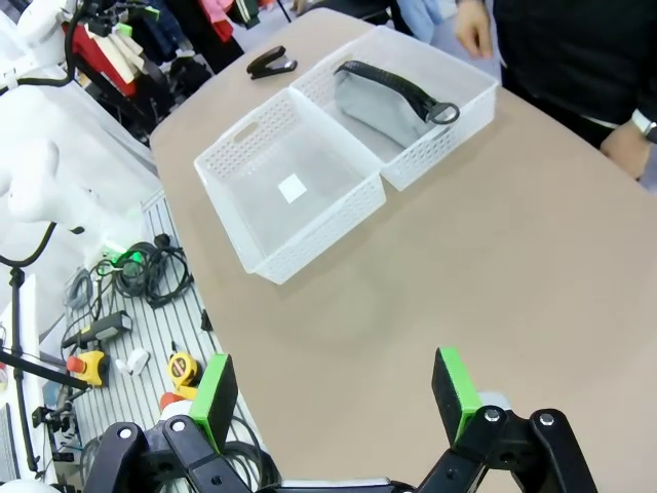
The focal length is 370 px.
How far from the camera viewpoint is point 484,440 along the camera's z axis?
0.084 meters

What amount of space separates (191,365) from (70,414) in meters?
0.471

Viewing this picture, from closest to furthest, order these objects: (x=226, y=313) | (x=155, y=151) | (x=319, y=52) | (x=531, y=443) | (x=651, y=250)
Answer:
(x=531, y=443) < (x=651, y=250) < (x=226, y=313) < (x=319, y=52) < (x=155, y=151)

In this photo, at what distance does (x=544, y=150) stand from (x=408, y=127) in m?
0.201

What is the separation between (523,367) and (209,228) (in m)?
0.531

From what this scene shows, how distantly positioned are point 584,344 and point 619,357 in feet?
0.155

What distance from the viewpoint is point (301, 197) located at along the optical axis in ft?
1.894

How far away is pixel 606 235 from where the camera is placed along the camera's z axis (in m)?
0.367

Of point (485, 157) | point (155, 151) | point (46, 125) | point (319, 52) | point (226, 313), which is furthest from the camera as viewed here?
point (46, 125)

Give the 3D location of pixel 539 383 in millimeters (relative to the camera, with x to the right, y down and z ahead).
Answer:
(223, 137, 337)

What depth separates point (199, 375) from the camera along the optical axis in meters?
0.668

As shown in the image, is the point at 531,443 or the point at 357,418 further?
the point at 357,418

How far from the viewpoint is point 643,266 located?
0.331 metres

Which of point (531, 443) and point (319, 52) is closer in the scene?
point (531, 443)

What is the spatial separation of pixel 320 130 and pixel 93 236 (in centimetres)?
64.0

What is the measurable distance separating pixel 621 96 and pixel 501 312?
15.45 inches

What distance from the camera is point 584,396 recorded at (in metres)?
0.308

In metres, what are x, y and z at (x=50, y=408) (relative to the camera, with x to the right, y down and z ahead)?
(-0.729, 0.402, 0.724)

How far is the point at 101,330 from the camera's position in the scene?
2.563 ft

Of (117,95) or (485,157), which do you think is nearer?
(485,157)

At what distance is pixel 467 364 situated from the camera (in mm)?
379

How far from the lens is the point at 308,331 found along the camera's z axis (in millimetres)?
473

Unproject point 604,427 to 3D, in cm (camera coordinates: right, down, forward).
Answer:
(28.8, 18.1, 28.4)
